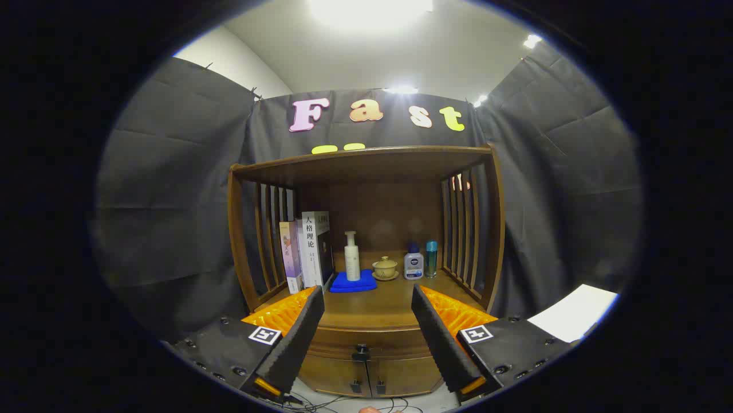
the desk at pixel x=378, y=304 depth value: 0.417m.
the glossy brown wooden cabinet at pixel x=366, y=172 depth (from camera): 0.469m.
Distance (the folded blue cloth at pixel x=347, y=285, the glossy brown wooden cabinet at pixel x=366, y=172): 0.360m.
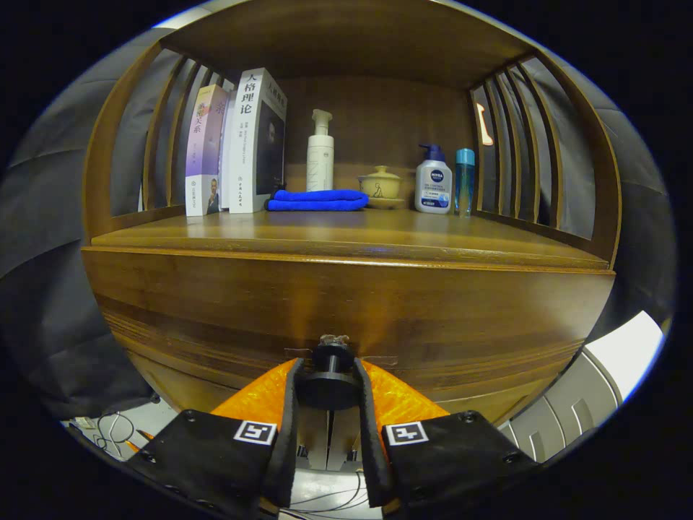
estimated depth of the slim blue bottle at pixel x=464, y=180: 0.360m.
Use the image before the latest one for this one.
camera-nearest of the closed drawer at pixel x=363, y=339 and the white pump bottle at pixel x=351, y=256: The closed drawer.
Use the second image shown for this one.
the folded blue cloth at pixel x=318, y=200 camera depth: 0.306m.
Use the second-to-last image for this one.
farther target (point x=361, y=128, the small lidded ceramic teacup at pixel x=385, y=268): Point x=361, y=128.
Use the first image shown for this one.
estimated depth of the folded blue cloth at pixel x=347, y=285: 0.495m.
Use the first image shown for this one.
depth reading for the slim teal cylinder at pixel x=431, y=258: 0.560m.
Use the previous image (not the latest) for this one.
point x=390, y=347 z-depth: 0.300m.
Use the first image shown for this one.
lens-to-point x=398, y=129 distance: 1.146m.
